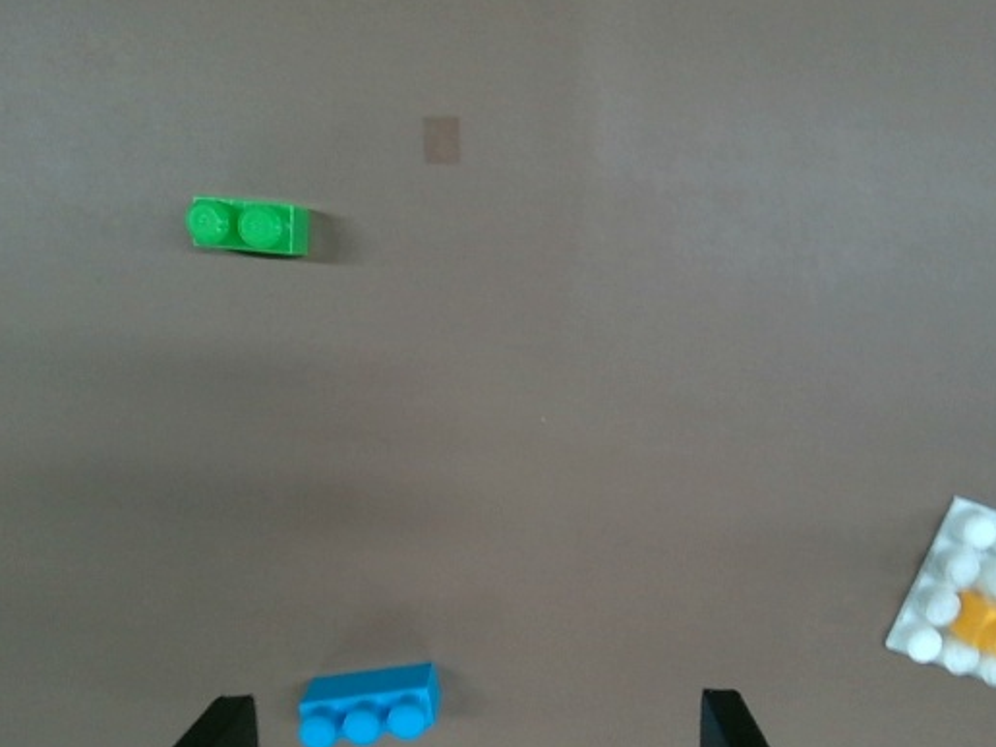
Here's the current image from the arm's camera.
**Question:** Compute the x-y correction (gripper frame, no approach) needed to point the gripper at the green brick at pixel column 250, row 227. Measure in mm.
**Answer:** left 161 / up 155

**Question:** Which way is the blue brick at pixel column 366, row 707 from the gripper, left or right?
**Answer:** left

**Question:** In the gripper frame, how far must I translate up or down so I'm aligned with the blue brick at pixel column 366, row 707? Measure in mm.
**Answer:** down 174

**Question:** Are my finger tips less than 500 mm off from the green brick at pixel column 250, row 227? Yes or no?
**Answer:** yes

